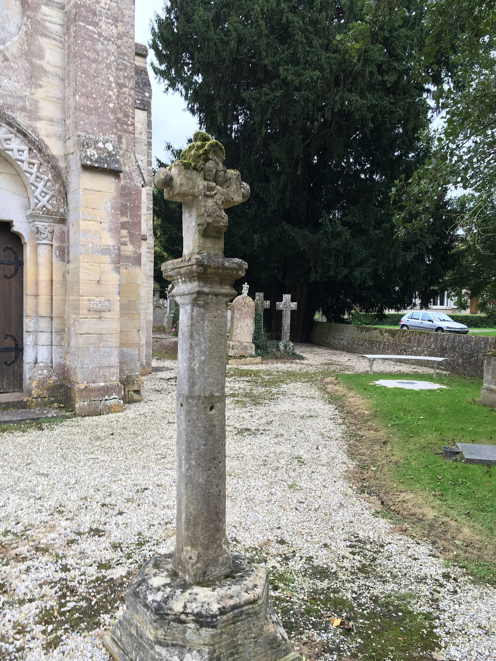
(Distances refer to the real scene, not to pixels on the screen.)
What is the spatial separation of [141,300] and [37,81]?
5075 mm

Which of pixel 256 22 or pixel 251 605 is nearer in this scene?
pixel 251 605

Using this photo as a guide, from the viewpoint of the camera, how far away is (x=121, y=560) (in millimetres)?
3312

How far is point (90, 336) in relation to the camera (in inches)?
301

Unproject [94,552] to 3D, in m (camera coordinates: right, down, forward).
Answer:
(-1.15, 1.66, 3.42)

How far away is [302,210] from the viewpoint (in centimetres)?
1892

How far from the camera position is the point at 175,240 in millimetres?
20453

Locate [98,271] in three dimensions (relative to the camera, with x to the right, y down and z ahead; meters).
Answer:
(-2.53, -0.99, 7.73)

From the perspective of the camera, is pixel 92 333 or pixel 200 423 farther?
pixel 92 333

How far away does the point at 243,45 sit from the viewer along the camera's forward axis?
15.8 m

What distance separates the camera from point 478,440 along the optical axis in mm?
6160

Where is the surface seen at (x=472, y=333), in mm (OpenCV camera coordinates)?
(12445, 147, 25344)

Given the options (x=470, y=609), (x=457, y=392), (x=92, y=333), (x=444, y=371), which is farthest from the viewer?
(x=444, y=371)

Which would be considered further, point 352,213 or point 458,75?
point 352,213

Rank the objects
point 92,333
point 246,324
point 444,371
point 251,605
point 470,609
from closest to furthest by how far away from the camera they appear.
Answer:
point 251,605
point 470,609
point 92,333
point 444,371
point 246,324

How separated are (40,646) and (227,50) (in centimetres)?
1744

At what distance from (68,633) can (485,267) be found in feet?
70.1

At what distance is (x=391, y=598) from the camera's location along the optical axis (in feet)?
9.74

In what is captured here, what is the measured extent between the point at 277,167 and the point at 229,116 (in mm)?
2733

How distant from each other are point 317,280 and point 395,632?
18028mm

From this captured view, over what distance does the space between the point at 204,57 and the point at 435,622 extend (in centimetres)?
1779

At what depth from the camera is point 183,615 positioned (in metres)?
2.19

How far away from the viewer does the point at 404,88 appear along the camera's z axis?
16.1 meters
